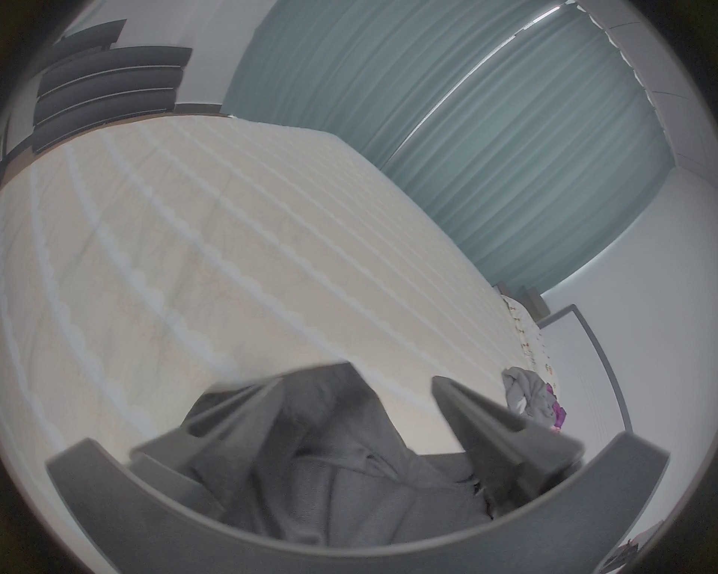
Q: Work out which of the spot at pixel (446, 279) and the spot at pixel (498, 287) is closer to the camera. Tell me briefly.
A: The spot at pixel (446, 279).
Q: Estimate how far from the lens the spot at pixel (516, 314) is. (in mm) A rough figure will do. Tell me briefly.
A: Around 1023 millimeters.
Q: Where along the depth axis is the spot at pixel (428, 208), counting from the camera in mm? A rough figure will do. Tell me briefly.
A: 1277 millimeters or so.
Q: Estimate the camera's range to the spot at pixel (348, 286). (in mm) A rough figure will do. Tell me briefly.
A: Close to 278 millimeters.
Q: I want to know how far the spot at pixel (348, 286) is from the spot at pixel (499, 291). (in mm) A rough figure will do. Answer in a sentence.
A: The distance is about 1646 millimeters.
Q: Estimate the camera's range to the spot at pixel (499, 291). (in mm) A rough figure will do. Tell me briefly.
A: About 1404 millimeters.
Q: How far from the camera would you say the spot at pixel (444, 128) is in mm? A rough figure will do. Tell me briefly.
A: Somewhere near 940 millimeters.
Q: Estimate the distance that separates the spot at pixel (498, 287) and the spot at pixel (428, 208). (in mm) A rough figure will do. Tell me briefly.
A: Around 915 millimeters.
